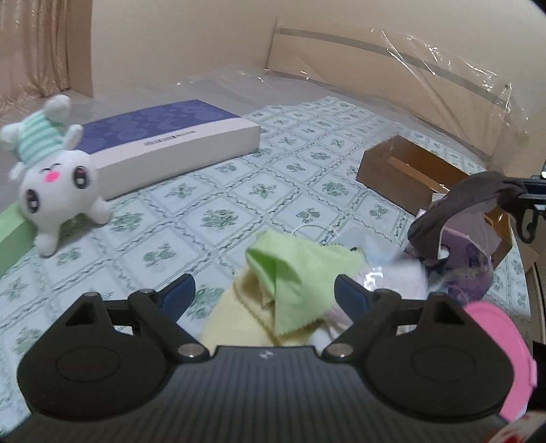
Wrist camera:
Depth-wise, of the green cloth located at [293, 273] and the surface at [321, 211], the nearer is the green cloth located at [293, 273].
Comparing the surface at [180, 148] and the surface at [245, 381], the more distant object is the surface at [180, 148].
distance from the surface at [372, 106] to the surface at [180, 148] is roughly 110.4 cm
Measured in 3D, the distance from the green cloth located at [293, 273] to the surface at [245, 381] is 15.1 cm.
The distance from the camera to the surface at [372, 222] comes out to 38.6 cm.
